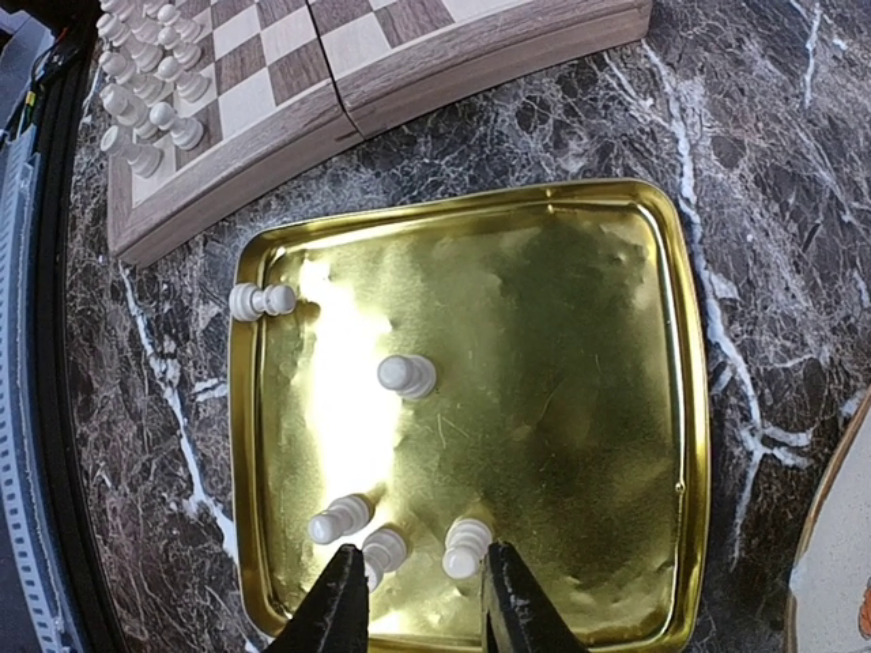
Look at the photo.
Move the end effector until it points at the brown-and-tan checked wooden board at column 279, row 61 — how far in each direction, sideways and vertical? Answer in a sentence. Aiming the tool tip at the brown-and-tan checked wooden board at column 279, row 61 without moving forward requires 6.9 centimeters to the left and 11.9 centimeters up.
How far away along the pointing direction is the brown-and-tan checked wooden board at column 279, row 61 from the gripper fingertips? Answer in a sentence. To be level with the brown-and-tan checked wooden board at column 279, row 61, the gripper must still advance 16.3 centimeters.
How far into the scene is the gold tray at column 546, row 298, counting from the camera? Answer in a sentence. From where the picture was taken, the gold tray at column 546, row 298 is about 16.2 centimeters away.
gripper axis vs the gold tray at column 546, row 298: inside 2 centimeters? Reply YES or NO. NO
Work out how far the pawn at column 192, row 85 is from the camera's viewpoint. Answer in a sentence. The image puts the pawn at column 192, row 85 at a depth of 19.5 centimeters.
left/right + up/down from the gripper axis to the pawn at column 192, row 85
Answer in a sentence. The sideways and vertical offset from the gripper's axis to the pawn at column 192, row 85 is 11.8 centimeters to the left and 11.4 centimeters up.
